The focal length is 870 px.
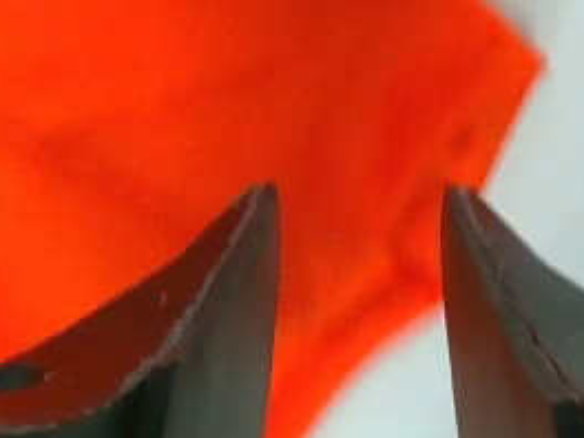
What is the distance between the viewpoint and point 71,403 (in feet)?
0.219

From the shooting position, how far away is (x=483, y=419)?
10.1cm

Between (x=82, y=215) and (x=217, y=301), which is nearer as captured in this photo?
(x=217, y=301)

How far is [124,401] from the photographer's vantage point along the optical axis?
6.7cm

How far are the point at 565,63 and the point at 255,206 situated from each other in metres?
0.111

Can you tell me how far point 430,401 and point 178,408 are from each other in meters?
0.157

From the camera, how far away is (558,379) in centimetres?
7.2

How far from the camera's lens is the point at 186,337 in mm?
86

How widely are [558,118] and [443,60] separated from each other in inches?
1.37

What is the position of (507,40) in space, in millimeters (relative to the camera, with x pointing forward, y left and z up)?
(198, -50, 42)

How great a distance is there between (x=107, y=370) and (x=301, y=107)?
0.124 meters

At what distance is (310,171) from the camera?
0.197 meters

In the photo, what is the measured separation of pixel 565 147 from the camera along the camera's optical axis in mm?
210

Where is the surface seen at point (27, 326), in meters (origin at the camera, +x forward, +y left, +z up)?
(0.199, 0.059, -0.024)

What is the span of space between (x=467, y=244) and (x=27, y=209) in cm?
11.2

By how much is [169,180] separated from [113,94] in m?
0.023

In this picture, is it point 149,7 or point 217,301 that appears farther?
point 149,7

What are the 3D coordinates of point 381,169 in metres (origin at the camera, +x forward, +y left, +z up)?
(0.200, -0.021, 0.012)

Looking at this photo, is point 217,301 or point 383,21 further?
point 383,21

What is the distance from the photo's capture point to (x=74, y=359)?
0.263ft

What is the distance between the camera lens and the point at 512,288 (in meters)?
0.095
